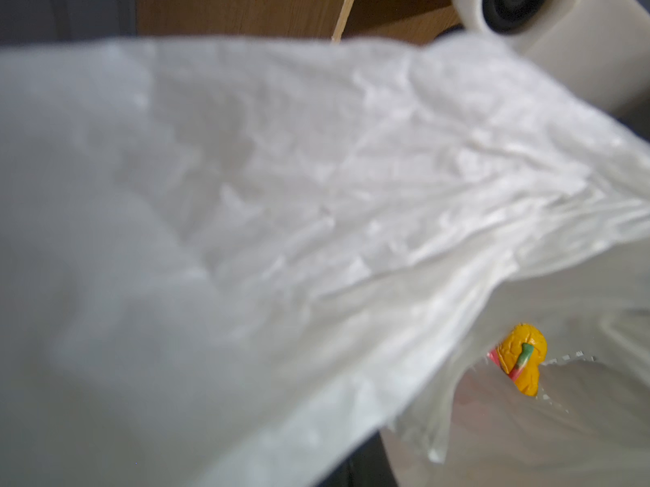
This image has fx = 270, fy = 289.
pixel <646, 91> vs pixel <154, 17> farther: Pixel <154, 17>.
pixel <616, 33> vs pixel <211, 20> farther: Pixel <211, 20>.
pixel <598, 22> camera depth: 78 mm.
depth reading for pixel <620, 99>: 76 mm.
